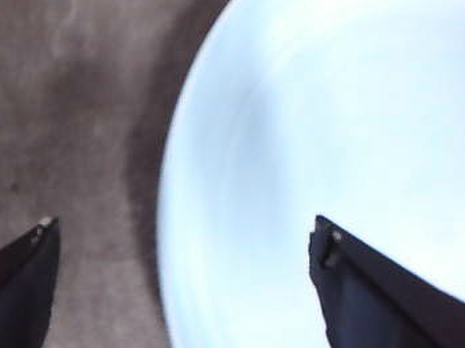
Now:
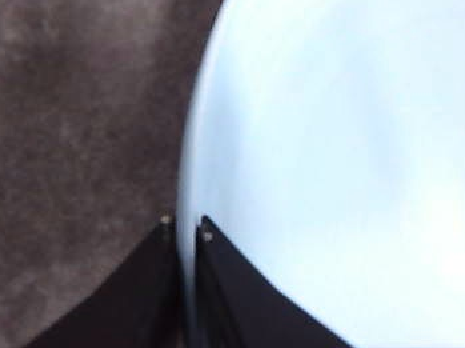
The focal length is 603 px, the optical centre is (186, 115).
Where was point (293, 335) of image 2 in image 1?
on the gripper
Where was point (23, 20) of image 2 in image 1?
[68, 41]
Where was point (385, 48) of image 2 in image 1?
[359, 75]
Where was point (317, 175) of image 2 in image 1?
[302, 175]
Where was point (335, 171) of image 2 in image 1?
[316, 172]
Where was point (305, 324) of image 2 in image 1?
on the gripper
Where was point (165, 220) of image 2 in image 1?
on the gripper
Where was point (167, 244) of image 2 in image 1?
on the gripper
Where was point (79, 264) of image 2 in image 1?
[105, 239]
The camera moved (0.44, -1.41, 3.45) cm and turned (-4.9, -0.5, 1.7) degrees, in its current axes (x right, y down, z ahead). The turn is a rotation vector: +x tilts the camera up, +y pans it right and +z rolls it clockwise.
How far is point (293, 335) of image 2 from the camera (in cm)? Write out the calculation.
Match in image 1: it moves with the camera, so can't triangulate
Estimated depth: about 8.2 cm
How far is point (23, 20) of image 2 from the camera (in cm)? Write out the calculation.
Match in image 1: (68, 41)
Lens distortion: small
With the camera's turn undone = (68, 41) rotated by (4.9, 0.5, -1.7) degrees = (69, -8)
Shift in x = 69 - 23 = 46 px
Pixels from centre = 69 - 186 = -117 px
Depth = (focal length * move right - pixels from centre * move ahead) / shift = (603 * 0.44 - (-117) * 3.45) / 46 = (265.32 - (-403.65)) / 46 = 668.97 / 46 = 14.5 cm
